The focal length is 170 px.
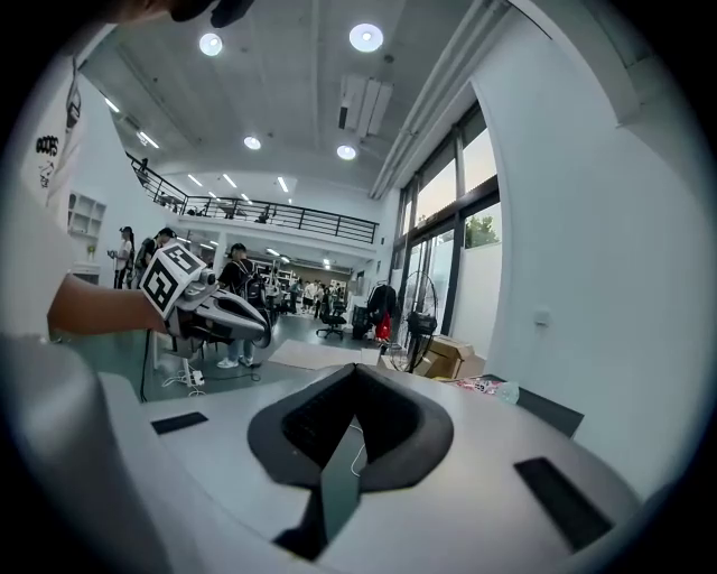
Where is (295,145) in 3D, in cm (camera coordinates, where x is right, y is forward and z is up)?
(-194.6, 429.1, 439.2)

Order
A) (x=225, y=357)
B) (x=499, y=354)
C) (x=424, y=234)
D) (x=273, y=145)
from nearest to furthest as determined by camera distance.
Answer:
(x=499, y=354)
(x=225, y=357)
(x=424, y=234)
(x=273, y=145)

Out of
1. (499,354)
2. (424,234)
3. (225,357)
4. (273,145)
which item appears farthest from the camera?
(273,145)

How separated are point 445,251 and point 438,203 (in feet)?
3.456

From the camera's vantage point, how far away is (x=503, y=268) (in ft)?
3.655

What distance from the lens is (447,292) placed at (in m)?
2.243

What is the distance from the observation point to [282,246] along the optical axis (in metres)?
5.529

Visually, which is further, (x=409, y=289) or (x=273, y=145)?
(x=273, y=145)

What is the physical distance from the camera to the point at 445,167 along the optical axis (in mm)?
2662

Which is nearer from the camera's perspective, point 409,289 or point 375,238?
point 409,289

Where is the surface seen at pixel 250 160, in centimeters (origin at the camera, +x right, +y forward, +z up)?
(-352.6, 433.2, 409.3)

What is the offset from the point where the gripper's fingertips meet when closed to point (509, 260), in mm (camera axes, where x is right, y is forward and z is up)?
(1210, 965, 242)

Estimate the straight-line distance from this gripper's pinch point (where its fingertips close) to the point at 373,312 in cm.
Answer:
362.8

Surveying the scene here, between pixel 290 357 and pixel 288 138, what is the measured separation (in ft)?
19.206

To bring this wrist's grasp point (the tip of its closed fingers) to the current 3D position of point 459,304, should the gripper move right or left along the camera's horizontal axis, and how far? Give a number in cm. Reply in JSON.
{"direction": "right", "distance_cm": 135.6}

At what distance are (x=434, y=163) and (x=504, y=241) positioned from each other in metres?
3.127

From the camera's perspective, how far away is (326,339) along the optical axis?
3.674m

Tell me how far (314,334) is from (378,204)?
4.704 meters

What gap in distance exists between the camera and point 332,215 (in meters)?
5.443

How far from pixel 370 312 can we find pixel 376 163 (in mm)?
4600

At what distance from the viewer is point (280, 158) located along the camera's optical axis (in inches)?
177.77

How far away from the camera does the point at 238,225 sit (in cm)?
485.7

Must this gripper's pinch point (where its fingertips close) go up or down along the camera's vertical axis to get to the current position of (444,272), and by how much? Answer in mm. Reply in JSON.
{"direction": "up", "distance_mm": 230}

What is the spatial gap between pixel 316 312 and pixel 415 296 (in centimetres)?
339.4

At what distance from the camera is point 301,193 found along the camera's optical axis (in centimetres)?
534.4

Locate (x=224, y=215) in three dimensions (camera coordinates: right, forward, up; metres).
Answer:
(-4.748, 4.943, 2.466)
